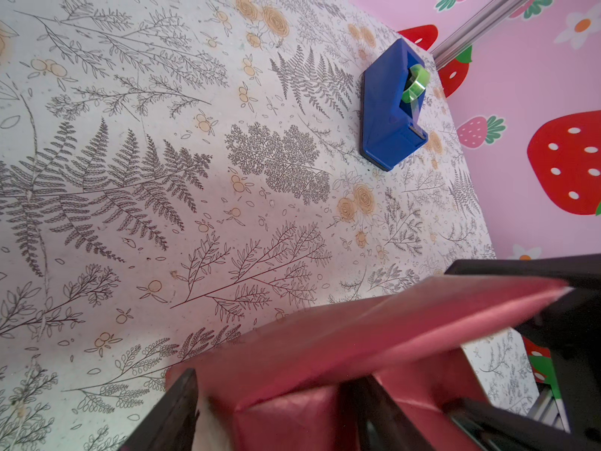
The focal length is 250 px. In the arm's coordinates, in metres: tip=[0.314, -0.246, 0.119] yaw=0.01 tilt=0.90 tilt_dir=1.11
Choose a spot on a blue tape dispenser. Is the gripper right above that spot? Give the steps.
Blue tape dispenser: at (395, 82)
Spot straight below the gripper: (273, 383)
Gap right in the image: about 0.219 m
Gap up in the image: about 0.302 m
Image right, in the arm's axes = (cos(yaw), sin(yaw)) = (cos(0.01), sin(0.01)) = (1.000, 0.010)
Image up, in the arm's axes = (-sin(yaw), cos(yaw)) = (-0.010, 1.000)
Move = gap right * image right + gap up * image up = 0.219 * (1.000, 0.010) + 0.302 * (-0.010, 1.000) = (0.216, 0.304) m
Goal = tip + move = (0.314, -0.246) + (0.216, 0.304) = (0.530, 0.058) m
Distance to move = sqrt(0.216^2 + 0.304^2) = 0.373 m
Lined up (within 0.02 m)? 0.373 >= 0.02, so no
